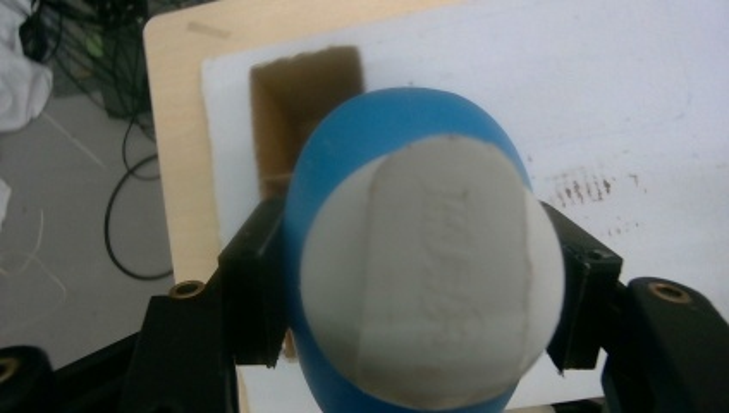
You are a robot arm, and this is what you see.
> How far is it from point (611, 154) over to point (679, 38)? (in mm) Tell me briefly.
Somewhere around 164 millimetres.
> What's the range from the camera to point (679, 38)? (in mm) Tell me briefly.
Maybe 448 millimetres.
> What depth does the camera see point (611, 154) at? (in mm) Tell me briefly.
About 444 millimetres.
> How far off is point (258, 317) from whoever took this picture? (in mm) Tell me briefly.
78 millimetres or so.
